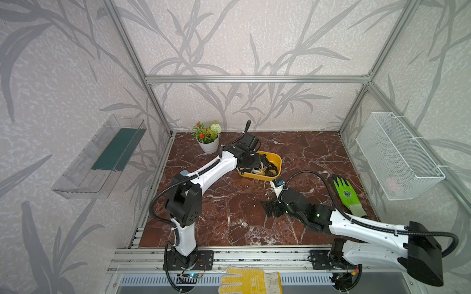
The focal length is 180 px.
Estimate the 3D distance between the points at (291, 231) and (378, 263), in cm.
34.8
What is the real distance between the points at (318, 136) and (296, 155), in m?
0.24
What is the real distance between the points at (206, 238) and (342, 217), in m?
0.58
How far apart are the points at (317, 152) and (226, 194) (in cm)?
60.5
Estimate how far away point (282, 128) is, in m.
1.27
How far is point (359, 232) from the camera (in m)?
0.49
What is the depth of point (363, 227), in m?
0.49
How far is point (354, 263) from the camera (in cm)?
61.4
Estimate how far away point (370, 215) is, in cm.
87.6
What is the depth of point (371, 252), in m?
0.55
